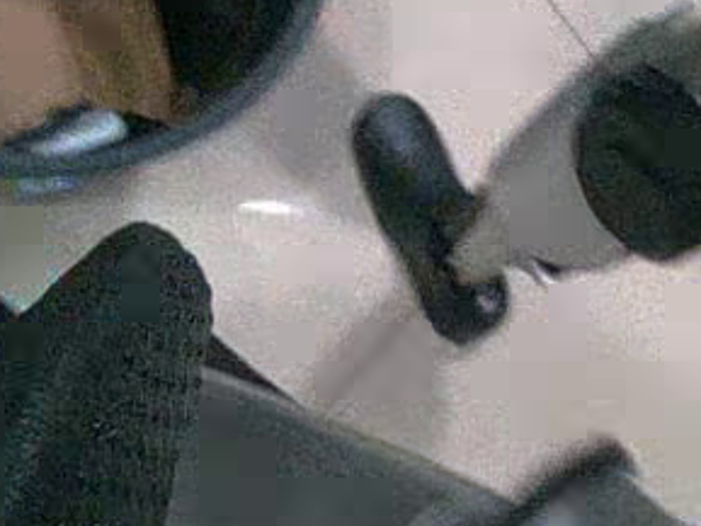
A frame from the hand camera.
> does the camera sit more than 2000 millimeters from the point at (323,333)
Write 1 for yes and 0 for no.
0
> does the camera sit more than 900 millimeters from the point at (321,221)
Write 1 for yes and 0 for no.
0
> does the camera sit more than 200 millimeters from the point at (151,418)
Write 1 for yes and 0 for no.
0
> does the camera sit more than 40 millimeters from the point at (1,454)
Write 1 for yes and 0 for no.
1
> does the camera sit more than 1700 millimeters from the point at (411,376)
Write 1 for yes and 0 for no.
0
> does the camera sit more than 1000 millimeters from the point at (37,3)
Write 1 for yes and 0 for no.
0
